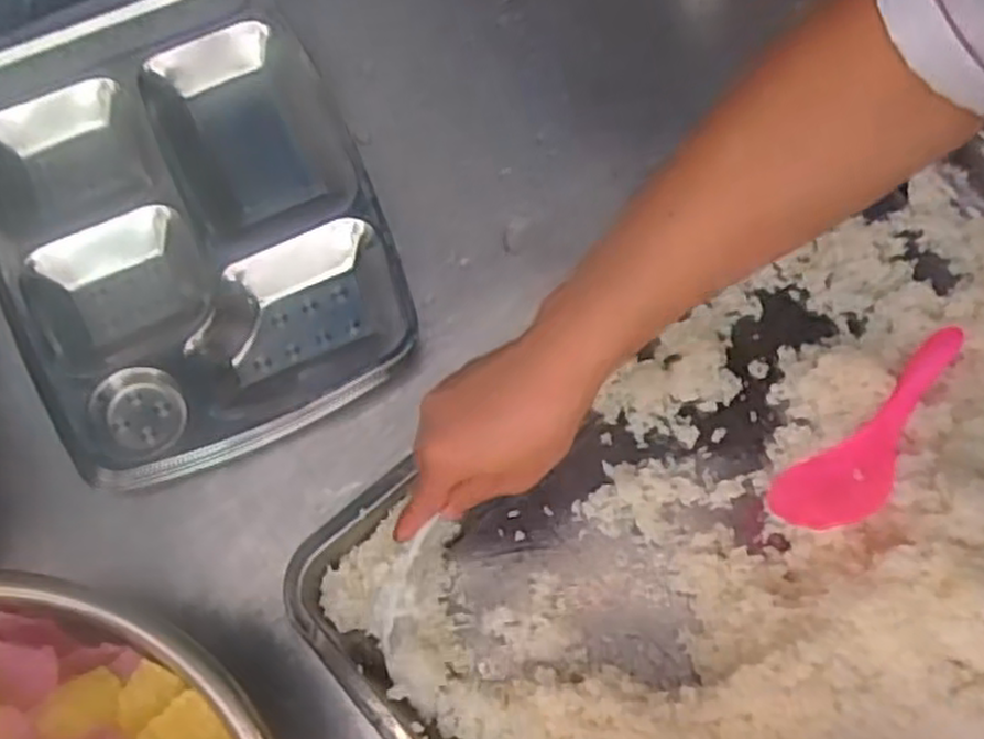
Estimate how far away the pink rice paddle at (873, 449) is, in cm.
58.0
